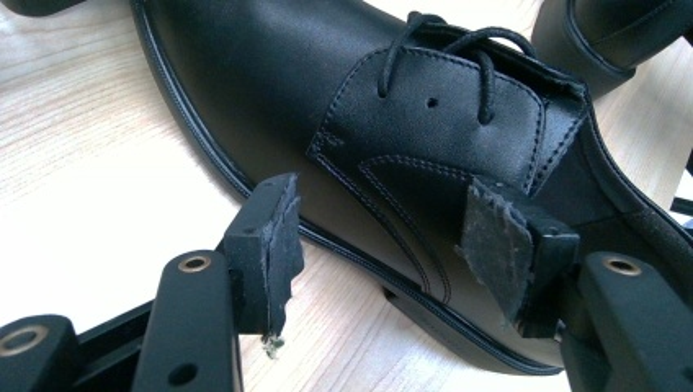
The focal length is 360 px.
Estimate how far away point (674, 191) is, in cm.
30.1
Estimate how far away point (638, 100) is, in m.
0.324
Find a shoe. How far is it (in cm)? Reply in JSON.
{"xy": [419, 118], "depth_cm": 10.5}
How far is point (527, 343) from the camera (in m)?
0.146
